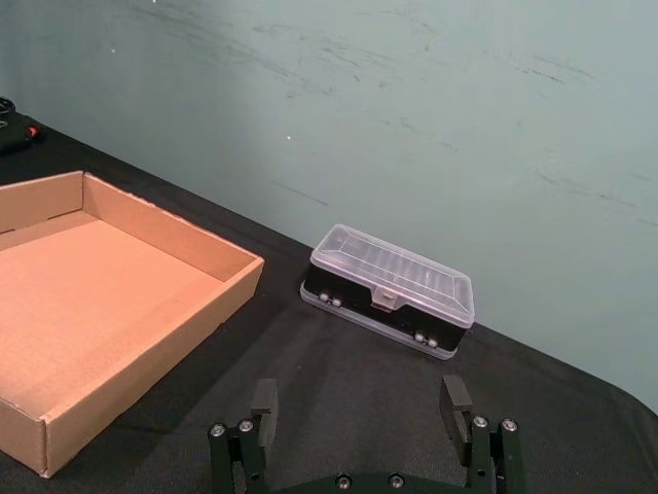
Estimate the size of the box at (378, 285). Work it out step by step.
Physical size ≈ 15.3 cm
Endpoints: (311, 258), (472, 324)
Size in pixels = √((472 − 311)² + (324 − 258)²) = 174 px
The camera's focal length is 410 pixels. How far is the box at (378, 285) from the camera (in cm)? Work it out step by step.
Distance = focal length × physical size / size in pixels = 410 × 15.3 / 174 = 36.1 cm
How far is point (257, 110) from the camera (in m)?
0.725
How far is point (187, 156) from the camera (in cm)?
81.1
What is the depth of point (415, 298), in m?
0.354
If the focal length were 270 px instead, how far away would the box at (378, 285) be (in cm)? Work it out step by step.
Distance = focal length × physical size / size in pixels = 270 × 15.3 / 174 = 23.7 cm
